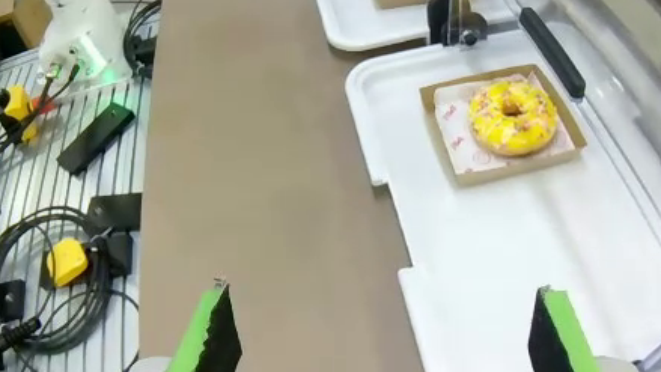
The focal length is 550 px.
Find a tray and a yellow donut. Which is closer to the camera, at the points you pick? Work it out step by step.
Tray: pixel (593, 243), depth ≈ 48.1 cm
Yellow donut: pixel (514, 119), depth ≈ 55.3 cm
Depths: 48.1 < 55.3
Answer: tray
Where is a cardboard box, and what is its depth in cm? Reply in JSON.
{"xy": [520, 164], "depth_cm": 53.1}
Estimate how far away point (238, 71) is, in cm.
71.2
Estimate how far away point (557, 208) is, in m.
0.51
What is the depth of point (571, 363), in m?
0.10
